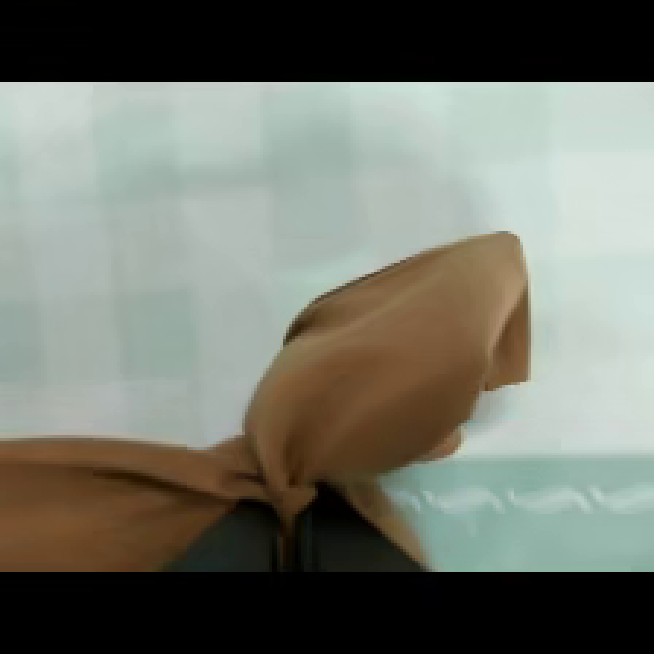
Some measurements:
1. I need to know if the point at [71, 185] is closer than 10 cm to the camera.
No
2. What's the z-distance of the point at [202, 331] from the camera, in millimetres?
Approximately 325 mm
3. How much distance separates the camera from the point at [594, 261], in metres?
Approximately 0.291 m
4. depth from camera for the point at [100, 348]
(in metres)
Approximately 0.336 m
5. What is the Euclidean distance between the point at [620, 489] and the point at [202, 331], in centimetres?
Approximately 20.4 cm
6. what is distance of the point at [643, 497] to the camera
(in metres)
Approximately 0.298 m
